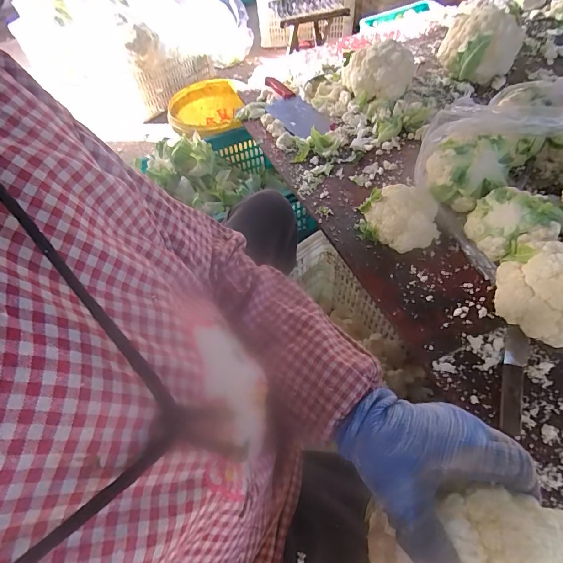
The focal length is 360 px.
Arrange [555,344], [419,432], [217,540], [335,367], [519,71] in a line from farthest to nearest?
[519,71], [555,344], [335,367], [419,432], [217,540]

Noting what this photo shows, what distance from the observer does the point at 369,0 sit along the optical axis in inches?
80.05

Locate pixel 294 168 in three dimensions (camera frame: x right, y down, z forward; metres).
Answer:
(0.028, -0.251, 0.793)

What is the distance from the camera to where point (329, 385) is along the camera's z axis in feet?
0.877

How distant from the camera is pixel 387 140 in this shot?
2.642ft

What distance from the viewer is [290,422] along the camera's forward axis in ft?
0.941

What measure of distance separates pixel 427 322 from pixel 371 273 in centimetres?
12.2

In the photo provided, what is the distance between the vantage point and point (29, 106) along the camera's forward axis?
16.9cm

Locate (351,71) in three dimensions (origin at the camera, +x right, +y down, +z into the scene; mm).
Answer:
(170, -514, 868)

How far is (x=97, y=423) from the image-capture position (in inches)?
5.31

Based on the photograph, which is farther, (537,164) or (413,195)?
(537,164)

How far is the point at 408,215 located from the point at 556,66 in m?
0.720

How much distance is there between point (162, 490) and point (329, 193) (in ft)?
2.185

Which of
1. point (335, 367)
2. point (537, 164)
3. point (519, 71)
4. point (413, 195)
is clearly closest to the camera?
point (335, 367)

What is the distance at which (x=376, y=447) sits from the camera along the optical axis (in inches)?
9.56

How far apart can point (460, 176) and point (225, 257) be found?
0.471 metres

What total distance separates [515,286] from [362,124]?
1.805ft

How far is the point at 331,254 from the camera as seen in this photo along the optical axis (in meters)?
0.831

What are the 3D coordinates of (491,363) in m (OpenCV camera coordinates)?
(0.296, 0.115, 0.501)

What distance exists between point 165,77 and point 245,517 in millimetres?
1805

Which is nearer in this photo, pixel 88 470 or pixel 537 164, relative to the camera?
pixel 88 470

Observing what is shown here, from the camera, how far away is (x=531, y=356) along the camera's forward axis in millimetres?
503

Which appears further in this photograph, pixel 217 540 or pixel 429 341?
pixel 429 341
